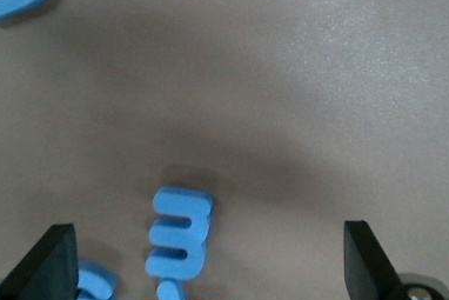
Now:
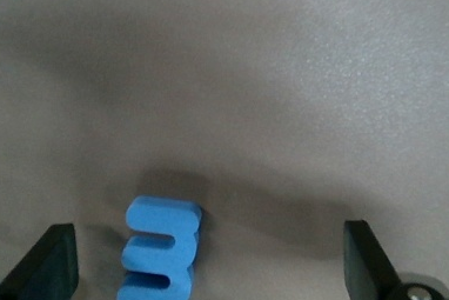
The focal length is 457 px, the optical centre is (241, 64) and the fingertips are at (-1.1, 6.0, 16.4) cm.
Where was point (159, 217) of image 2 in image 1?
[178, 203]
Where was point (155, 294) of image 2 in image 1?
[176, 264]
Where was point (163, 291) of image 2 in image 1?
[182, 261]
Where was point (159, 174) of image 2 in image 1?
[179, 169]
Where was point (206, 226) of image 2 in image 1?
[216, 210]
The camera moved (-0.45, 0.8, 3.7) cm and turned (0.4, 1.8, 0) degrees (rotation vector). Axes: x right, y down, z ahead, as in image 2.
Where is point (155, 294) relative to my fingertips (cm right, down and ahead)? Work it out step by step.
In image 1: (176, 264)
Lens distortion: small
Corrected for the turn = (176, 264) rotated by (-0.4, -1.8, 0) degrees = (161, 269)
Disparity in y = 269 − 294 = -25 px
Pixels from centre = 269 − 64 = 205 px
Depth = (focal length × move down − pixels from centre × move ahead) ÷ disparity = (457 × 0.8 − 205 × 3.7) ÷ (-25) = (365.6 − 758.5) ÷ (-25) = -392.9 ÷ (-25) = 15.7 cm
Right of the camera = (x − centre x) × depth ÷ focal length = (155 − 241) × 15.7 ÷ 457 = -3.0 cm
Down from the camera = (y − centre y) × depth ÷ focal length = (294 − 64) × 15.7 ÷ 457 = 7.9 cm
Offset = (right, down, depth) − fingertips = (-3.0, 7.9, 15.7) − (-1.1, 6.0, 16.4) = (-1.9, 1.9, -0.7) cm
Would closing now pinch that exact spot? no
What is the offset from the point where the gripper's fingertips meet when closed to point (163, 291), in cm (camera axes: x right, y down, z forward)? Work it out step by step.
In image 1: (182, 261)
Lens distortion: small
Corrected for the turn = (182, 261) rotated by (-0.4, -1.8, 0) degrees = (167, 266)
Disparity in y = 266 − 291 = -25 px
Pixels from centre = 266 − 64 = 202 px
Depth = (focal length × move down − pixels from centre × move ahead) ÷ disparity = (457 × 0.8 − 202 × 3.7) ÷ (-25) = (365.6 − 747.4) ÷ (-25) = -381.8 ÷ (-25) = 15.3 cm
Right of the camera = (x − centre x) × depth ÷ focal length = (163 − 241) × 15.3 ÷ 457 = -2.6 cm
Down from the camera = (y − centre y) × depth ÷ focal length = (291 − 64) × 15.3 ÷ 457 = 7.6 cm
Offset = (right, down, depth) − fingertips = (-2.6, 7.6, 15.3) − (-1.1, 6.0, 16.4) = (-1.5, 1.6, -1.1) cm
Would closing now pinch that exact spot? maybe
